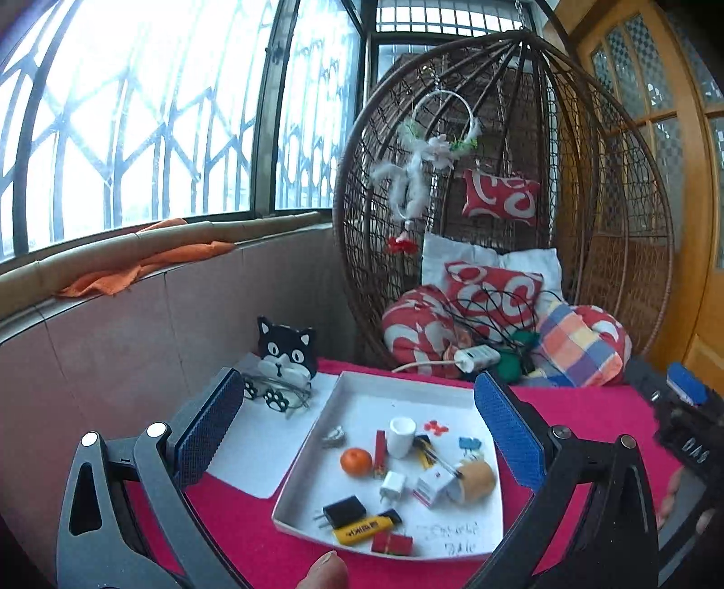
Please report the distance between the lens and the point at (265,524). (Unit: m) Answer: Roughly 0.225m.
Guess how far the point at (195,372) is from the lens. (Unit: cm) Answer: Depth: 39.7cm.
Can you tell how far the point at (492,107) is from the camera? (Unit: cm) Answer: It's about 83.9cm away.
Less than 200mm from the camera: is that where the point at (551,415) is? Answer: No
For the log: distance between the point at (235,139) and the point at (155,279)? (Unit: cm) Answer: Looks like 58.0cm.
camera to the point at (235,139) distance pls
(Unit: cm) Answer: I'd say 67.3cm.
